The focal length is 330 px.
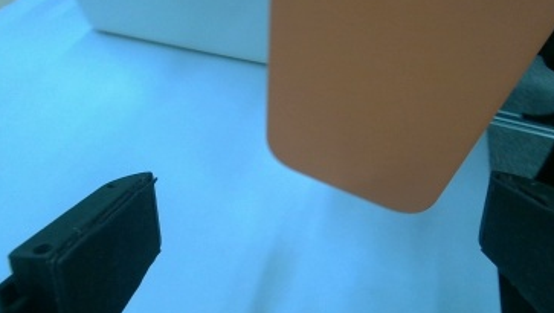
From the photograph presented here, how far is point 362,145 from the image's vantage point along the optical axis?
125 millimetres

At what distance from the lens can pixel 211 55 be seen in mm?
318

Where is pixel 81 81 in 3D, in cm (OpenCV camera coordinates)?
(-17.1, -6.5, 29.3)

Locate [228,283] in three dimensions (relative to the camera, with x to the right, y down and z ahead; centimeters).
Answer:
(-2.8, 7.2, 18.6)

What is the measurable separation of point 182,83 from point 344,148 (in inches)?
8.09

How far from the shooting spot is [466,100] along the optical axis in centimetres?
9.8

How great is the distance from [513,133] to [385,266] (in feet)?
3.93

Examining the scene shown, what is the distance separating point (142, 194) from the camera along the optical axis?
8.3 cm

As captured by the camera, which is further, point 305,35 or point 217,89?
point 217,89

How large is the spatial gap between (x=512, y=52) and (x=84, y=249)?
0.11 meters

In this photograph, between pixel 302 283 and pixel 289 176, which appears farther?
pixel 289 176

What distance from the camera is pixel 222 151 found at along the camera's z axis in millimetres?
246

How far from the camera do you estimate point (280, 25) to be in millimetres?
111

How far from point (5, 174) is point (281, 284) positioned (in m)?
0.20

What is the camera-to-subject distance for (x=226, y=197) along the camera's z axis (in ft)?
0.72

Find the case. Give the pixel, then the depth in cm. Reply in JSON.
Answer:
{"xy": [394, 87], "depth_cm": 10.6}

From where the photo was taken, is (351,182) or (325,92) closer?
(325,92)

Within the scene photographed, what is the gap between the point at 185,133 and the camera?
0.26m
